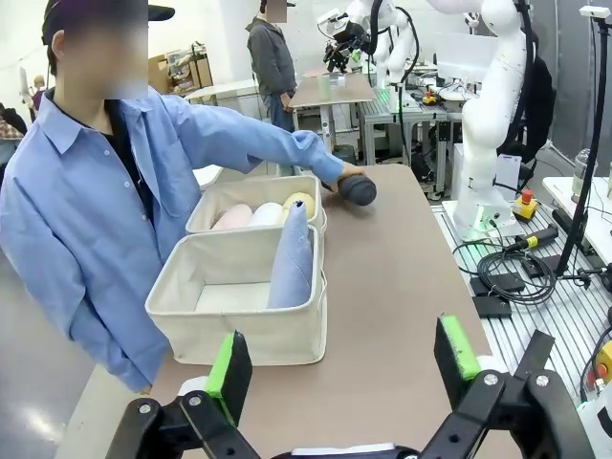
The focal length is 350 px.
How far does the camera sit from the upright periwinkle-blue cone towel at pixel 293,258? [m] Tell me briefly.

Roughly 0.588 m.

Which is farther away in this picture, pixel 339,197 or the white roll at pixel 268,213? Tell me briefly.

That would be pixel 339,197.

The dark grey roll at pixel 359,190 is how far from the camera? [m] Tell me briefly.

Maybe 0.880 m.

Distance of pixel 139,431 from the lens? [m] Tell me briefly.

0.079 m or so.

